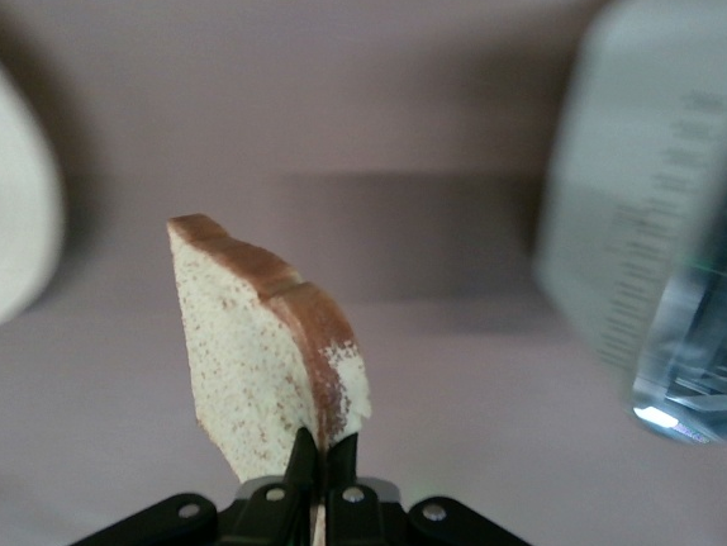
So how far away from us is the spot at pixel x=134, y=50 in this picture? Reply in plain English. Somewhere near 32.7 cm.
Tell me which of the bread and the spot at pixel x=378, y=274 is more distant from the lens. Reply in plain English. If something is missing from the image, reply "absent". The spot at pixel x=378, y=274 is further away.
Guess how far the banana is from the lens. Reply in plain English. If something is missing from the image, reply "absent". absent
